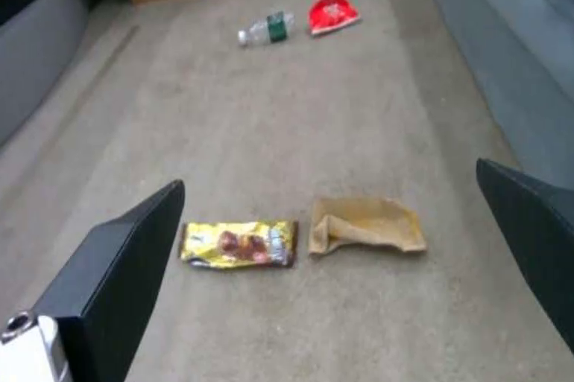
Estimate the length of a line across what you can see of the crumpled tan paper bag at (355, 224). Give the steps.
Real size ≈ 16.6 cm
Edges: (311, 226), (419, 223)
Size in pixels = √((419 − 311)² + (226 − 223)²) = 108 px
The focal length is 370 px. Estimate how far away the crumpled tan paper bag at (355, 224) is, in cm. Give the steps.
Distance = focal length × real size / size in pixels = 370 × 16.6 / 108 = 56.9 cm
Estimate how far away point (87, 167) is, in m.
0.860
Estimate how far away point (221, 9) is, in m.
1.404
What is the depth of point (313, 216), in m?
0.597
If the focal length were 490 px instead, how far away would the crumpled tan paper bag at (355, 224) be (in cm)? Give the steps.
Distance = focal length × real size / size in pixels = 490 × 16.6 / 108 = 75.3 cm
